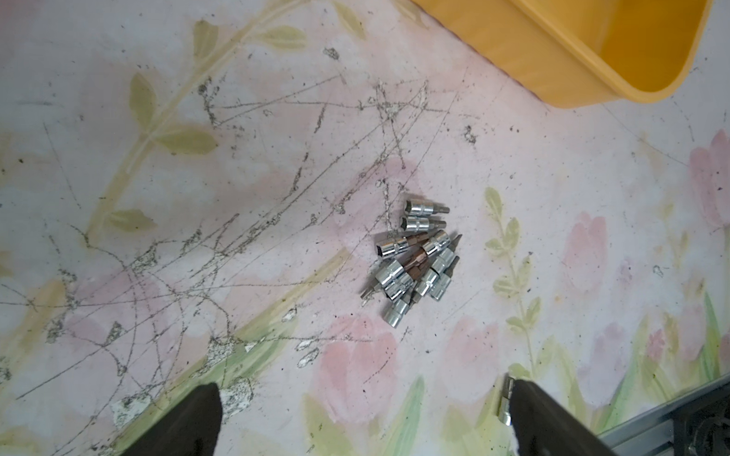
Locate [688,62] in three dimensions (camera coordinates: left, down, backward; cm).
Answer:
(-21.0, -10.0, -20.1)

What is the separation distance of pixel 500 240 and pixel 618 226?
13.5 cm

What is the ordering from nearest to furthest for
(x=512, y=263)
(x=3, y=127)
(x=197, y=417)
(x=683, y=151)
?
1. (x=197, y=417)
2. (x=3, y=127)
3. (x=512, y=263)
4. (x=683, y=151)

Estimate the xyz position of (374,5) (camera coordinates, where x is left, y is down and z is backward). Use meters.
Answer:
(-0.006, -0.134, -0.199)

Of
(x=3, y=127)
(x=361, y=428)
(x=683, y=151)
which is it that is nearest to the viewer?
(x=3, y=127)

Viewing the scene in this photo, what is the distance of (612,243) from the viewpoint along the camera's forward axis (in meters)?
0.287

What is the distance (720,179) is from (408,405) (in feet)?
1.320

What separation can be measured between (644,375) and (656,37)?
0.952 feet

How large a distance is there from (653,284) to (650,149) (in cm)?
12.4

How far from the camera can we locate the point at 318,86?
191 millimetres

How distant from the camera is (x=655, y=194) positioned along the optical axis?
0.301 meters

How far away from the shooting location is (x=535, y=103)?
0.246 meters

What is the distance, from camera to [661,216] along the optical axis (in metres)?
0.306

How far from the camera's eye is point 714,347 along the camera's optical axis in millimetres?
352

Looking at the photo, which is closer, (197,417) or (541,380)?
(197,417)

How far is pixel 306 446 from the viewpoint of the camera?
20.5 cm

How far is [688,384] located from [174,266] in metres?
0.506

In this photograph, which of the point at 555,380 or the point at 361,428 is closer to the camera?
the point at 361,428

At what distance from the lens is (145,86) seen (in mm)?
163

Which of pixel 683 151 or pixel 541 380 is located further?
pixel 683 151

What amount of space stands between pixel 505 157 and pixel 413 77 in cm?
9.3

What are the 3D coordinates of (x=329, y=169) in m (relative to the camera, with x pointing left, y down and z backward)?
(0.023, -0.035, -0.197)

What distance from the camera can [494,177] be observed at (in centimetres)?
23.8
